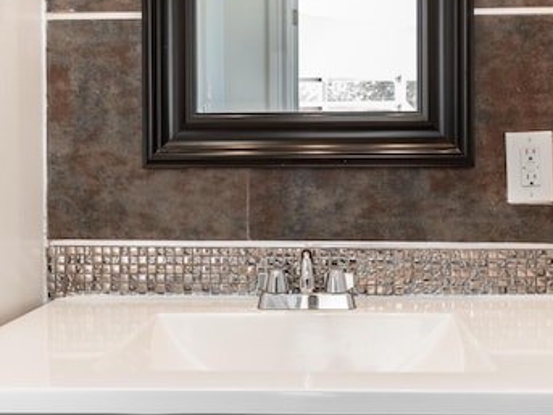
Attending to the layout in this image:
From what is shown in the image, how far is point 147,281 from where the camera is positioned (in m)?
1.28

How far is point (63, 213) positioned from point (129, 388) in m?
0.60

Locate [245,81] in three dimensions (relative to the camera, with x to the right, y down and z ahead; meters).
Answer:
(-0.05, -0.22, 1.24)

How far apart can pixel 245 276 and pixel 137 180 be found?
0.84ft

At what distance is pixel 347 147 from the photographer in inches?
48.4

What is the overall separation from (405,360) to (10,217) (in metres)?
0.66

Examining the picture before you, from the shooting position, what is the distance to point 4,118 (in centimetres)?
114

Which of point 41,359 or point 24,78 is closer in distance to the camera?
point 41,359

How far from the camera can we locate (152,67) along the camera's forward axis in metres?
1.25

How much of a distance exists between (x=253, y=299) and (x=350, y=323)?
0.20 meters

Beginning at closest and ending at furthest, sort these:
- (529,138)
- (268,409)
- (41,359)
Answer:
(268,409), (41,359), (529,138)

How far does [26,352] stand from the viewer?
3.02ft

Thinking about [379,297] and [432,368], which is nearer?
[432,368]

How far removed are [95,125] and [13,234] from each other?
24cm

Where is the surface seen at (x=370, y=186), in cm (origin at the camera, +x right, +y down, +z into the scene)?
(16, -4, 124)

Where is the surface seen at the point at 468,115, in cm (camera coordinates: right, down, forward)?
(33, -16, 120)

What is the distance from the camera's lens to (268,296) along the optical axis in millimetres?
1183

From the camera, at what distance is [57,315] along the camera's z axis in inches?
45.6

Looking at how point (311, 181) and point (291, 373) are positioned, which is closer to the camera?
point (291, 373)

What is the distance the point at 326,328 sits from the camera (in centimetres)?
112

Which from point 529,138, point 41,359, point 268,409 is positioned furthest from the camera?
point 529,138

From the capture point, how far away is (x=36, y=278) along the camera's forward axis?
1.26 metres

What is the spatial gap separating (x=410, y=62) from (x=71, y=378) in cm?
75
